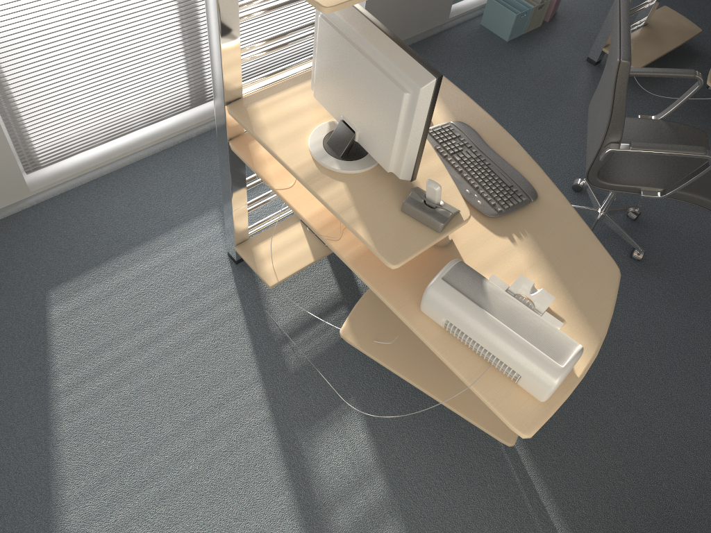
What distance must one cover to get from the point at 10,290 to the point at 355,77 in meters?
1.75

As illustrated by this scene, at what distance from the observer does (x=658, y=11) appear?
430cm

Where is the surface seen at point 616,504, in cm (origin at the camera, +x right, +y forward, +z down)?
(97, 228, 88)

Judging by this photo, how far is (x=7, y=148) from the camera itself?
8.51ft

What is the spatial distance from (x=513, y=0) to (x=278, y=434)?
10.7 feet

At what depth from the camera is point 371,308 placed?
236cm

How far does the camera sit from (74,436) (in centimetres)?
222

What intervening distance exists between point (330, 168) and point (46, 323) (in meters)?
1.40

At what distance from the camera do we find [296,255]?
8.70 feet

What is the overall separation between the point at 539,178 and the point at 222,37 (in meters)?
1.19

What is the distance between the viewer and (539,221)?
82.9 inches

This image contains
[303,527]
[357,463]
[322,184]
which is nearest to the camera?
[322,184]

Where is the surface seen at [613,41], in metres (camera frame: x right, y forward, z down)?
(1.02, 2.43, -0.89)

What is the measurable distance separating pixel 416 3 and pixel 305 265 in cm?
206

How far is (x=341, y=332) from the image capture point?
2.28 metres

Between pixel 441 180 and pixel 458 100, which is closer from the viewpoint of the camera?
pixel 441 180

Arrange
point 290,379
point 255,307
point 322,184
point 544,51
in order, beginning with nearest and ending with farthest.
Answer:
1. point 322,184
2. point 290,379
3. point 255,307
4. point 544,51

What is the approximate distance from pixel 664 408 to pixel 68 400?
2367mm

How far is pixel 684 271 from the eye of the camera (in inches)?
119

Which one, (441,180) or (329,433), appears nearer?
(441,180)

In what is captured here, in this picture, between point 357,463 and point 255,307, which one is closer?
point 357,463

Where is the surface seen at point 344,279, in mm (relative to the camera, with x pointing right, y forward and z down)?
(-48, 2774, 58)

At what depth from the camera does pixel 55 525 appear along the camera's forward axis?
6.68 feet
